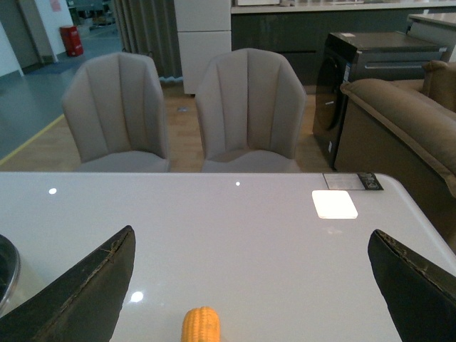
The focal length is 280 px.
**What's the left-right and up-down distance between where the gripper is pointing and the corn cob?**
0.043 meters to the left, then 0.285 meters down

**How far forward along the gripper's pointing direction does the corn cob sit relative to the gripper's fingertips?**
0.146 meters

